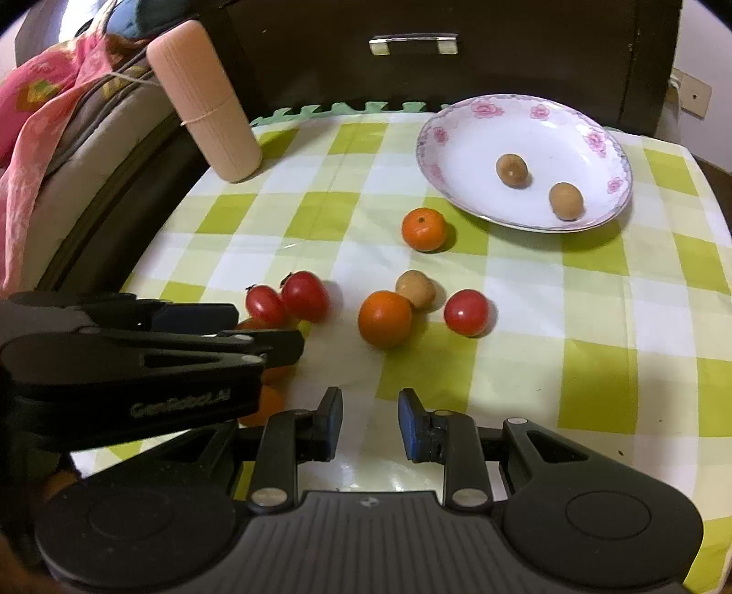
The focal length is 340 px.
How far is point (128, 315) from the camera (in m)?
0.143
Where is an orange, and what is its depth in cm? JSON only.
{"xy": [384, 314], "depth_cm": 20.2}
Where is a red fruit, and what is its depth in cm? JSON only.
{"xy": [263, 302], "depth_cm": 22.9}
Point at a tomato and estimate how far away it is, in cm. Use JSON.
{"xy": [466, 312], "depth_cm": 19.8}
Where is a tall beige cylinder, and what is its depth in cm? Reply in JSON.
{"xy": [184, 60], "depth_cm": 20.3}
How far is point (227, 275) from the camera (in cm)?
28.0
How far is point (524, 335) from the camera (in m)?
0.202
